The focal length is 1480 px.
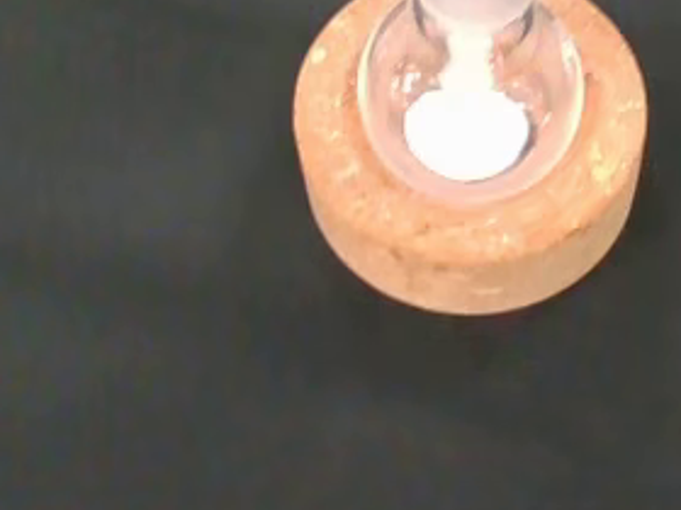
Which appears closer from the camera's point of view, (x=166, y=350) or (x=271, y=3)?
(x=166, y=350)

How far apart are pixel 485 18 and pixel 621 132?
52 mm

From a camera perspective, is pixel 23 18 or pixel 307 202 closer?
pixel 307 202

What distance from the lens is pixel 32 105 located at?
371 millimetres

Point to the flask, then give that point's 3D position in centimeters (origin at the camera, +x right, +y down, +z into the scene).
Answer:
(470, 81), at (2.8, -3.7, 31.4)

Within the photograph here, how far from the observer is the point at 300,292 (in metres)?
0.34

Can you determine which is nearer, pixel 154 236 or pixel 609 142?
pixel 609 142

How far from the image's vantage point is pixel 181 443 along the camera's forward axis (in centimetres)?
33.0

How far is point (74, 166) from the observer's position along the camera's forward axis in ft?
1.19

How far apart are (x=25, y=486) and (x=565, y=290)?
0.412 feet

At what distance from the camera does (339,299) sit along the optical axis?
13.47 inches

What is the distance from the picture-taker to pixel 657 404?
1.068 feet

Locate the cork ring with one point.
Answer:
(470, 193)

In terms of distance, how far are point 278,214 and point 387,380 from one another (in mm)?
50

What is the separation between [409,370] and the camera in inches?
13.12

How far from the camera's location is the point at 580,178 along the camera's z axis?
0.32 m

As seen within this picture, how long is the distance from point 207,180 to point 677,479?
130 millimetres

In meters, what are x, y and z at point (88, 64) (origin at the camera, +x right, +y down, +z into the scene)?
(-0.062, -0.048, 0.375)

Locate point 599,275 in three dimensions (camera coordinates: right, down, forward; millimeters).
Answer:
(60, 5, 340)
